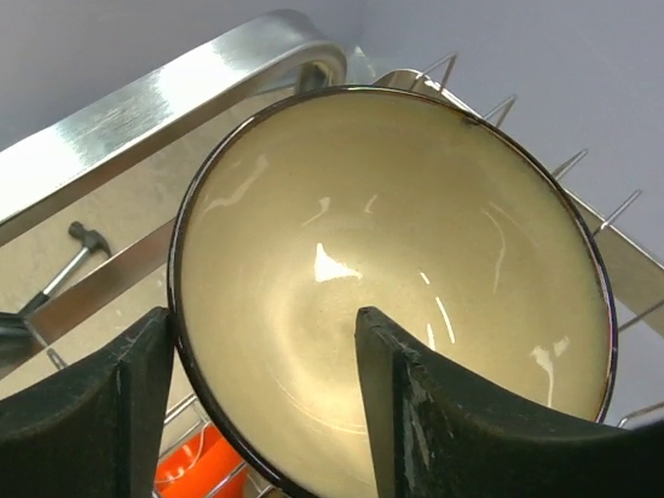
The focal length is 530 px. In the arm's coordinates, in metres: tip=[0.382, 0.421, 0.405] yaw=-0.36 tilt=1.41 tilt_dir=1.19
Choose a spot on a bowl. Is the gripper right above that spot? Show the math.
Bowl: at (369, 202)
Where the gripper would land: (261, 335)
Gap right in the image ≈ 0.038 m
Gap up in the image ≈ 0.050 m
Image right, in the arm's axes = (cos(yaw), sin(yaw)) = (cos(-0.36), sin(-0.36)) = (0.936, -0.352)
Image up, in the arm's axes = (-sin(yaw), cos(yaw)) = (0.352, 0.936)
Move = gap right · image right + gap up · image up = 0.038 · (0.936, -0.352) + 0.050 · (0.352, 0.936) = (0.053, 0.033) m
New position = tip + move = (0.382, 0.421) + (0.053, 0.033) = (0.435, 0.454) m
Distance to move = √(0.053² + 0.033²) = 0.062 m
Lined up (within 0.02 m)? 0.062 ≥ 0.02, so no
